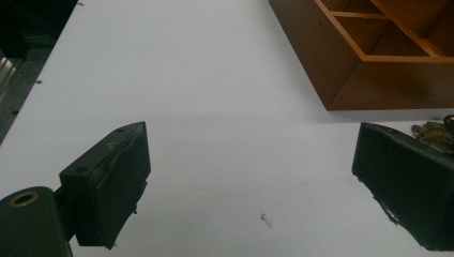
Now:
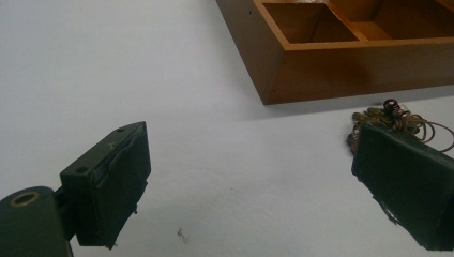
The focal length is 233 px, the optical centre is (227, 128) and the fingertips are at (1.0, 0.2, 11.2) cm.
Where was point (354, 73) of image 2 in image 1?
[419, 87]
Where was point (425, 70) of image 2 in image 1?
out of view
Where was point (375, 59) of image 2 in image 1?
[441, 75]
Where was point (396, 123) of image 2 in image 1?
out of view
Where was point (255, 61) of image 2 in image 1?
[320, 69]
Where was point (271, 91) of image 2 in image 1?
[337, 98]
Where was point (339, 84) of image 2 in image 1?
[402, 96]
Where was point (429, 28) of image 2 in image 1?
out of view
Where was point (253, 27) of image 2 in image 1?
[322, 37]
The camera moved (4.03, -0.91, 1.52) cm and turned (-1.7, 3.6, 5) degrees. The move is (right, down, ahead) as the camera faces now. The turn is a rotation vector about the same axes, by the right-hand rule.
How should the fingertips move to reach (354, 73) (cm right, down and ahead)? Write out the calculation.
In image 1: (419, 87)
Lens distortion: small
Without the rotation = (419, 87) rotated by (1.7, -3.6, -5) degrees = (392, 67)
Shift in x = 392 - 354 = 38 px
Pixels from centre = 392 - 227 = 165 px
Depth = (focal length * move right - pixels from centre * move ahead) / shift = (233 * 4.03 - 165 * 1.52) / 38 = (938.99 - 250.8) / 38 = 688.19 / 38 = 18.1 cm
Right of the camera = (x - centre x) * depth / focal length = (354 - 227) * 18.1 / 233 = 9.9 cm
Down from the camera = (y - centre y) * depth / focal length = (73 - 128) * 18.1 / 233 = -4.3 cm
From the fingertips = (right, down, depth) - fingertips = (9.9, -4.3, 18.1) - (1.0, 0.2, 11.2) = (8.9, -4.5, 6.9) cm
Would closing now pinch that exact spot? no
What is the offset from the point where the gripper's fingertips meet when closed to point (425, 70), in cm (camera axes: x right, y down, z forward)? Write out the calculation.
In image 1: out of view, so can't triangulate
Depth ≈ 19.8 cm
Right of the camera ≈ 17.0 cm
Down from the camera ≈ -5.0 cm
From the fingertips = (right, down, depth) - fingertips = (17.0, -5.0, 19.8) - (1.0, 0.2, 11.2) = (16.0, -5.2, 8.6) cm
Would closing now pinch that exact spot? no
